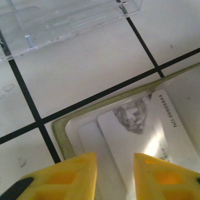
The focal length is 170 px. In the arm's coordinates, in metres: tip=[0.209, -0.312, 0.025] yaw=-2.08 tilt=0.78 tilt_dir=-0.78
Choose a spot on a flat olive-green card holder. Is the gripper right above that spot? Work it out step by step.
Flat olive-green card holder: at (61, 135)
Spot straight below the gripper: (109, 159)
Offset right in the image: about -0.031 m
Offset up in the image: about 0.015 m
Image right, in the arm's axes = (cos(yaw), sin(yaw)) = (cos(-2.08), sin(-2.08)) = (-0.487, -0.873)
Image up, in the arm's axes = (-sin(yaw), cos(yaw)) = (0.873, -0.487)
Move = offset right * image right + offset up * image up = -0.031 * (-0.487, -0.873) + 0.015 * (0.873, -0.487) = (0.028, 0.020) m
New position = tip + move = (0.209, -0.312) + (0.028, 0.020) = (0.237, -0.292) m
Distance to move = sqrt(0.028^2 + 0.020^2) = 0.034 m
Lined up (within 0.02 m)? 0.034 >= 0.02, so no
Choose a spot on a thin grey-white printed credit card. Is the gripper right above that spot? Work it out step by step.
Thin grey-white printed credit card: at (146, 133)
Spot straight below the gripper: (109, 159)
Offset right in the image: about 0.026 m
Offset up in the image: about 0.017 m
Image right, in the arm's axes = (cos(yaw), sin(yaw)) = (cos(-2.08), sin(-2.08)) = (-0.487, -0.873)
Image up, in the arm's axes = (-sin(yaw), cos(yaw)) = (0.873, -0.487)
Move = offset right * image right + offset up * image up = 0.026 * (-0.487, -0.873) + 0.017 * (0.873, -0.487) = (0.002, -0.031) m
New position = tip + move = (0.209, -0.312) + (0.002, -0.031) = (0.211, -0.343) m
Distance to move = sqrt(0.002^2 + (-0.031)^2) = 0.031 m
Lined up (within 0.02 m)? 0.031 >= 0.02, so no
